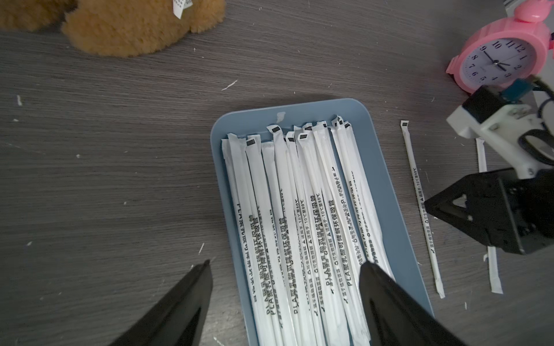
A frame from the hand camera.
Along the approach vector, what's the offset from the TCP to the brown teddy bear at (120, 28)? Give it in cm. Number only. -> 14.7
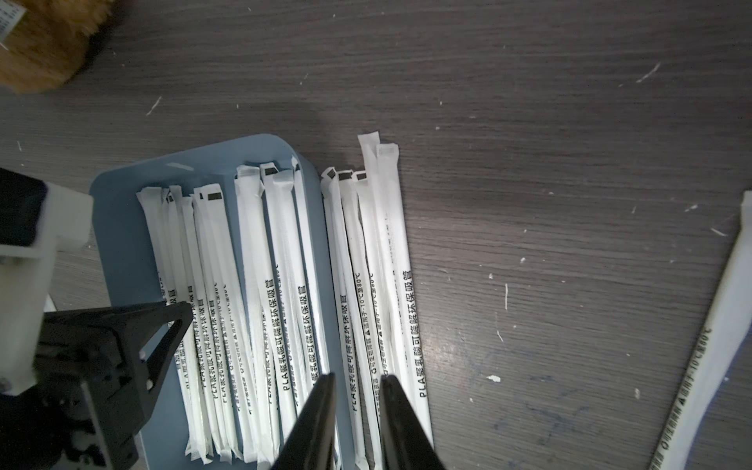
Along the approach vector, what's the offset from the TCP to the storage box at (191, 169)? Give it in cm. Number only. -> 13.9
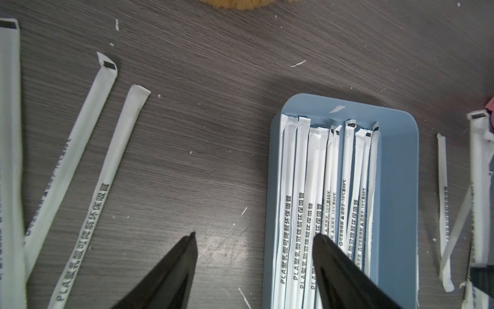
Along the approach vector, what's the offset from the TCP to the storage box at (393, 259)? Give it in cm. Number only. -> 7.9
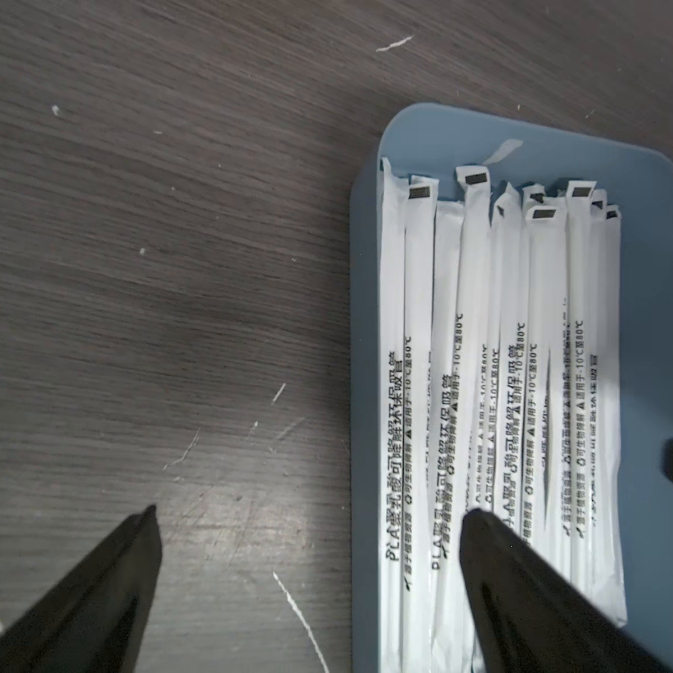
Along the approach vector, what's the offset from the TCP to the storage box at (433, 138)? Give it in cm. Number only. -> 12.6
